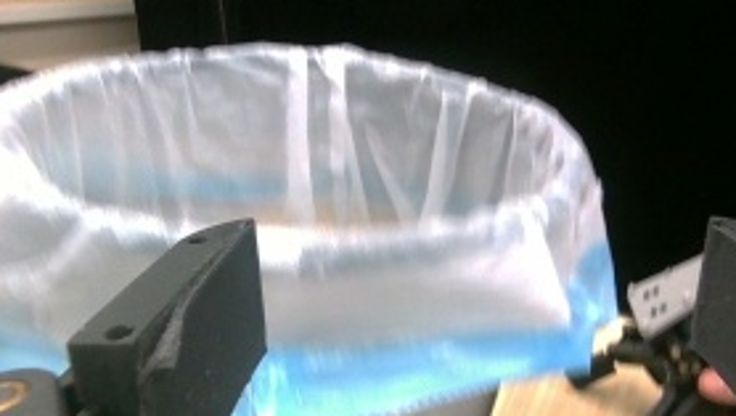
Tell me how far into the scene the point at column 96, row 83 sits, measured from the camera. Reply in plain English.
From the viewpoint of this photo, the point at column 96, row 83 is 28.3 cm away.
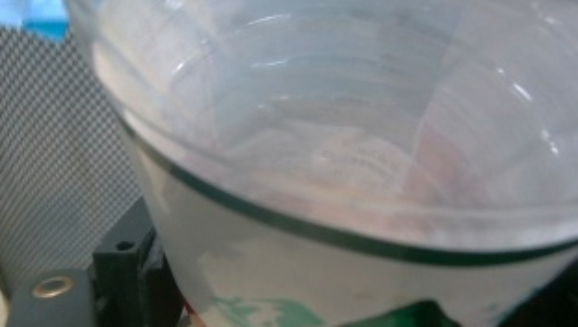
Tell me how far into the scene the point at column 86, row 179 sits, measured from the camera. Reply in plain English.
From the viewpoint of this photo, the point at column 86, row 179 is 20.7 cm away.
